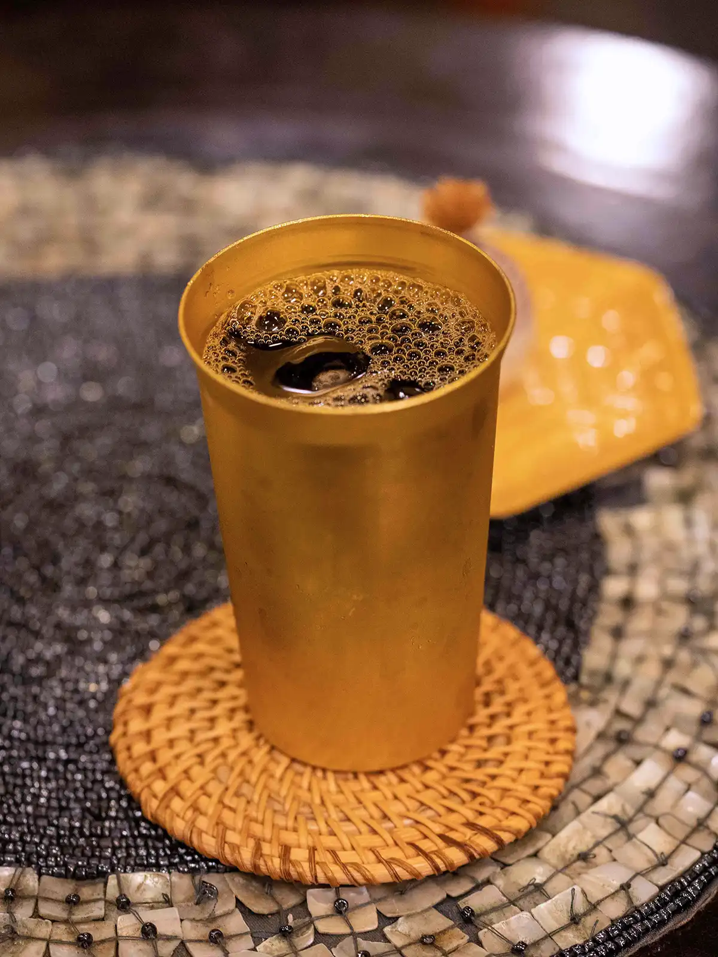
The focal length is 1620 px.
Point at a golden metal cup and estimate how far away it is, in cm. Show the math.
Position in the image: (355, 514)
Edge pixels: (344, 215), (363, 767)
Apparent size = sqrt((363 - 344)^2 + (767 - 215)^2) = 552 px
Actual size: about 13.7 cm
Distance = focal length * actual size / apparent size = 1620 * 13.7 / 552 = 40.2 cm
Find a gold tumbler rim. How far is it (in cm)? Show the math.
Position in the image: (368, 408)
Edge pixels: (181, 336), (514, 319)
Apparent size = sqrt((514 - 181)^2 + (336 - 319)^2) = 333 px
Actual size: about 7.5 cm
Distance = focal length * actual size / apparent size = 1620 * 7.5 / 333 = 36.5 cm
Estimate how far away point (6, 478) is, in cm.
57.0
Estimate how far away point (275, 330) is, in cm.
41.7
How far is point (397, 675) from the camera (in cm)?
41.9
